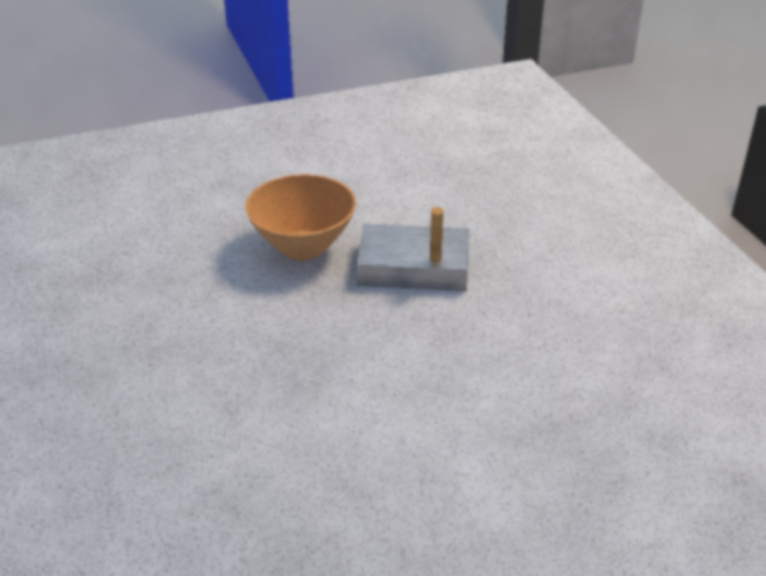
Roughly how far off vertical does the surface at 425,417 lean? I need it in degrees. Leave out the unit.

90

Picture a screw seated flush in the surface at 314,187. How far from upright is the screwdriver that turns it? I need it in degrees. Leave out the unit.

66

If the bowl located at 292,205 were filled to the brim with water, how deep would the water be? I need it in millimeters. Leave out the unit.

51

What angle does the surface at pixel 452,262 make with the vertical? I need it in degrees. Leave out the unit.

88

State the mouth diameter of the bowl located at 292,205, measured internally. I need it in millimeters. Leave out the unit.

108

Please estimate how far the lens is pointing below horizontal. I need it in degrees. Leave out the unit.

38

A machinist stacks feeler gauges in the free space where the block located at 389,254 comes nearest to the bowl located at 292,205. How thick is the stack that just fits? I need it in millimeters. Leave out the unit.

18

